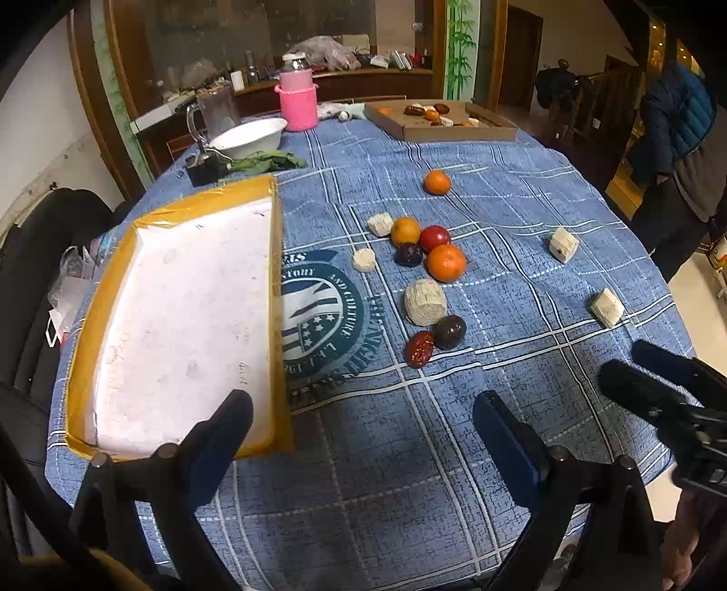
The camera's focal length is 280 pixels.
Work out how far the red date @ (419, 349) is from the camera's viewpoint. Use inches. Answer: It's 7.7 in away.
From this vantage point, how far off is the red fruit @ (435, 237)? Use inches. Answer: Approximately 9.9 in.
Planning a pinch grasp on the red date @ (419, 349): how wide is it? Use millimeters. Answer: Around 21 mm, I'd say.
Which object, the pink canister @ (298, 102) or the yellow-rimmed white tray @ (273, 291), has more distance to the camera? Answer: The pink canister is farther.
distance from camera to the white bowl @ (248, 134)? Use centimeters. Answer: About 43.6 cm from the camera.
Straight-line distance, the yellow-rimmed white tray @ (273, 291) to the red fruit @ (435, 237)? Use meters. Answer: Roughly 0.155 m.
